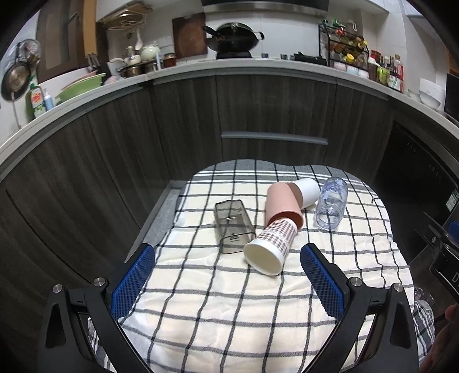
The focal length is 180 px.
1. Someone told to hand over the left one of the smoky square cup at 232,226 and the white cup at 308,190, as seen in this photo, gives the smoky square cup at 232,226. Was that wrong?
No
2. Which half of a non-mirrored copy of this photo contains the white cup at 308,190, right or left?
Right
